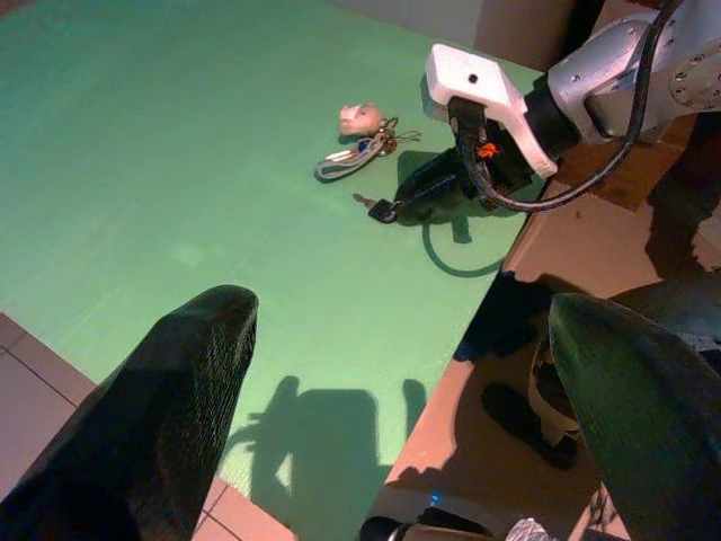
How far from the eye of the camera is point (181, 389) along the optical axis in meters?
0.063

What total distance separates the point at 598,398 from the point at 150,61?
1.729ft

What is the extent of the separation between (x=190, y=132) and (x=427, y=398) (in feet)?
1.026

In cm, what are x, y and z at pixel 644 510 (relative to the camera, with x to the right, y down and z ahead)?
(4.3, 3.5, 6.9)

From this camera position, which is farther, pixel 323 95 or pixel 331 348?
pixel 323 95

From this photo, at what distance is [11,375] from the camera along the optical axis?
81.4cm

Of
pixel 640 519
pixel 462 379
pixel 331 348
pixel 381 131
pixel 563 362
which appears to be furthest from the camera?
pixel 462 379

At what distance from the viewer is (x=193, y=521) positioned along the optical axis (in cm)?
7.4

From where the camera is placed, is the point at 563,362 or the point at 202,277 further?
the point at 202,277

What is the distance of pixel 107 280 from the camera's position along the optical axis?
33.5cm

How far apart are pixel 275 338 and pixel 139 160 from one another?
0.215m

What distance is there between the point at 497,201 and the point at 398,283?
0.356 feet

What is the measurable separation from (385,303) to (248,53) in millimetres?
323

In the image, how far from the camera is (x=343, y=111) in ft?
1.293

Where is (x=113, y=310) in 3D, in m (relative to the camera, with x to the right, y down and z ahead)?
(-0.178, 0.024, 0.323)

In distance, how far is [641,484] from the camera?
0.070m

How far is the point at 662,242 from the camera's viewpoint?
3.103 ft

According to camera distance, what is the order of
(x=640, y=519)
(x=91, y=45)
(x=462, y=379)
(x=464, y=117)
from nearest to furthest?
(x=640, y=519)
(x=464, y=117)
(x=91, y=45)
(x=462, y=379)

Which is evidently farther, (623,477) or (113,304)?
(113,304)

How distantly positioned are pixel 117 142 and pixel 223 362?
0.404 meters

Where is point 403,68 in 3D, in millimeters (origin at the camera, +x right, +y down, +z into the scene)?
(41, -212, 459)

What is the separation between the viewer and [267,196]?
1.228 ft

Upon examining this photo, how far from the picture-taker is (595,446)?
83mm
